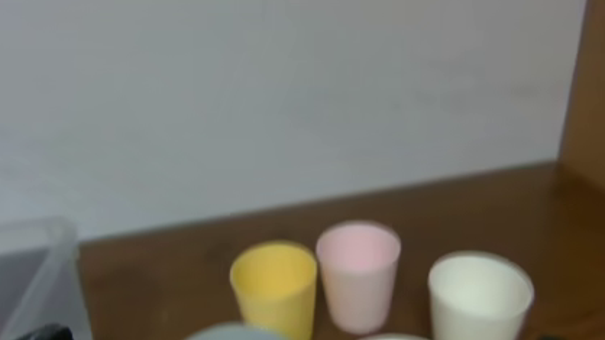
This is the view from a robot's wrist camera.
Compute the depth of the point at (408, 28) in camera coordinates. (Unit: mm)
612 mm.
Distance between the point at (104, 262) and the point at (199, 122) please
(Unit: mm)
209 mm.
Could you estimate how far the point at (394, 62) is from the camera in mm?
627 mm.
For my depth test, please say which of the point at (365, 155) and the point at (372, 236) is the farther object.
The point at (365, 155).
